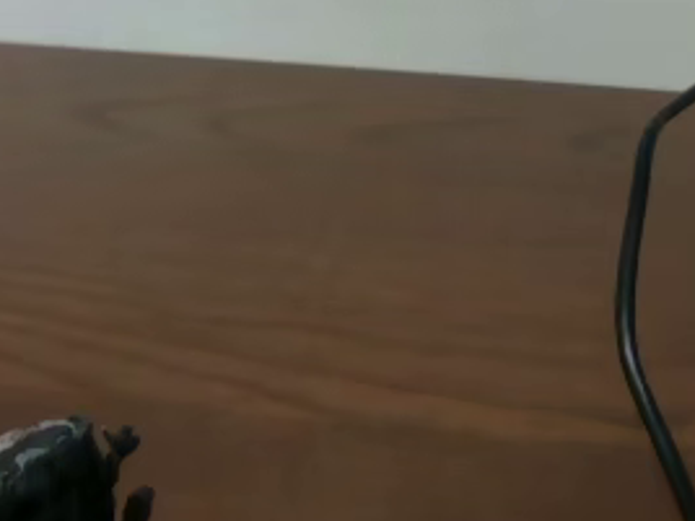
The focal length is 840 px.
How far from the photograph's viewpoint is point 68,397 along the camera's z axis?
38.0cm

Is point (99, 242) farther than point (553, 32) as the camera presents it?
No

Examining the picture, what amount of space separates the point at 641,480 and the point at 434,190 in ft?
0.756

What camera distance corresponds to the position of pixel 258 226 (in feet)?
1.560

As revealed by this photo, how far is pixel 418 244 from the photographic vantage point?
1.470 ft

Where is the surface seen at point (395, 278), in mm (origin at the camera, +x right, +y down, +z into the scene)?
(25, 9, 426)

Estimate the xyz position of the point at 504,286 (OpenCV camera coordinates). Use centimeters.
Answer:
(7.8, 1.3, 41.2)

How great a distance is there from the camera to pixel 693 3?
1.797 ft

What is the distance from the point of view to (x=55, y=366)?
1.299ft

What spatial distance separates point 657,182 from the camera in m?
0.481

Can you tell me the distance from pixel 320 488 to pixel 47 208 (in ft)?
0.872

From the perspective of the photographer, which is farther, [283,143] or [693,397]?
[283,143]

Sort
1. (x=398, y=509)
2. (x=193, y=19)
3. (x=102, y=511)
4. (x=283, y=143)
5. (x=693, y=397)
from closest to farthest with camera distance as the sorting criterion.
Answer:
(x=102, y=511)
(x=398, y=509)
(x=693, y=397)
(x=283, y=143)
(x=193, y=19)

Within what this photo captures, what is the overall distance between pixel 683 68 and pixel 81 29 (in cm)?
46.6

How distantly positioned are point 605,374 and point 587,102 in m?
0.281

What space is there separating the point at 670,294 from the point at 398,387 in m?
0.143

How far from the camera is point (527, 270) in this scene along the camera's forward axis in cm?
42.0

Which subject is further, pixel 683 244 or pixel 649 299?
pixel 683 244

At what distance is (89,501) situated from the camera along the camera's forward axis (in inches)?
3.97

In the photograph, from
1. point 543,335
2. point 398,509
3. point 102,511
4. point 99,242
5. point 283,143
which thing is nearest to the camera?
point 102,511

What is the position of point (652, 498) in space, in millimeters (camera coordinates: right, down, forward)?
(111, 88, 300)

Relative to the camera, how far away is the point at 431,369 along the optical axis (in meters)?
0.370

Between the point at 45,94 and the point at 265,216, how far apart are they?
9.85 inches
